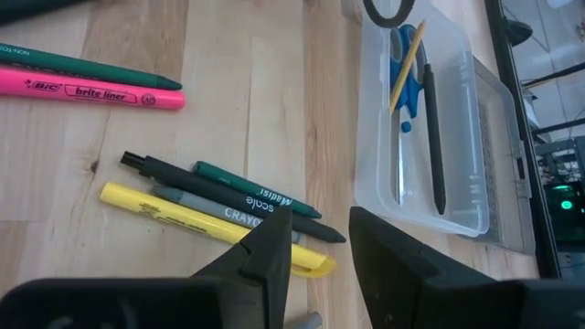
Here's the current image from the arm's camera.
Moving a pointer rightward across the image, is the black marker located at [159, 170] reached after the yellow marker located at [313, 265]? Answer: no
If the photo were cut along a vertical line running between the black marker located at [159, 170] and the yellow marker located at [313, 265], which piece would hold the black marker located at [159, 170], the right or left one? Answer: left
